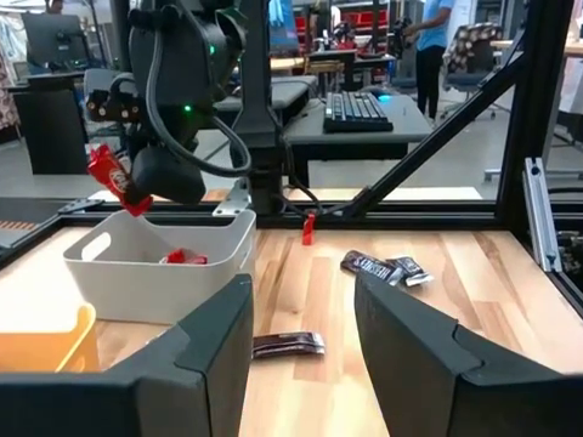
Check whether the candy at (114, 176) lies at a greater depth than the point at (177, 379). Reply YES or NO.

YES.

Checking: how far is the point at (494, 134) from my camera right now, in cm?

407.4 centimetres.

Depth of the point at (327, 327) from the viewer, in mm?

408 millimetres.

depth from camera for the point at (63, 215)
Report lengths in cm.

67.3 centimetres.

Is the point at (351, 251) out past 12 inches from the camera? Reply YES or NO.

YES.

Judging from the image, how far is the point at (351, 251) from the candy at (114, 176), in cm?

30.8 centimetres.

